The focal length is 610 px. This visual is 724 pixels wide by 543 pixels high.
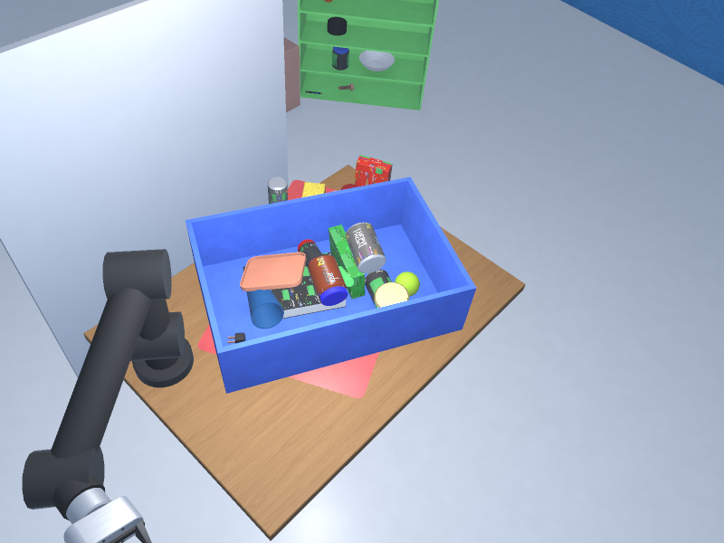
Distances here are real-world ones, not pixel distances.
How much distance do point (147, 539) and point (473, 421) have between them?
52.51 inches

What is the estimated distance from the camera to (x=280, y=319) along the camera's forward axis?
1452 millimetres

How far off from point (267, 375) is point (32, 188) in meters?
0.739

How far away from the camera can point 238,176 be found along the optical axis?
204.4 cm

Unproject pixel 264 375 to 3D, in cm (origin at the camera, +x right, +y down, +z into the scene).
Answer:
(-22.1, 23.5, 139.0)

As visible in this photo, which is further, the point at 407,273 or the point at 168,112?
the point at 168,112

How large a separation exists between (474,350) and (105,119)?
150.1 centimetres

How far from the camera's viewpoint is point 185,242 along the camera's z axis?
2033mm

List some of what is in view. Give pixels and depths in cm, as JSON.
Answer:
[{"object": "box", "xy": [346, 260], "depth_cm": 155.2}, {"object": "can", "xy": [366, 247], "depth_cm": 148.9}, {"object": "jar", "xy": [328, 280], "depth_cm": 142.6}, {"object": "cup", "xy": [264, 312], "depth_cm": 148.6}]

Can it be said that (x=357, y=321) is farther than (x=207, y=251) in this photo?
No

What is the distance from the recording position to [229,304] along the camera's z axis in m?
1.549

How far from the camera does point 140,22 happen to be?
1.454m

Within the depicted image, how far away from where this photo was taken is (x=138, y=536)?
1061 mm

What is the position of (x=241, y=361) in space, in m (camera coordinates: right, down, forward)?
(-0.259, 0.193, 1.315)

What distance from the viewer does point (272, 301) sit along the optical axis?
141.6 centimetres

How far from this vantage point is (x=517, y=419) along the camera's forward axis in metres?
2.158

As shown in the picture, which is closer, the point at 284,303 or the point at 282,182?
the point at 284,303

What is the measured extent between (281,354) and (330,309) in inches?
9.85
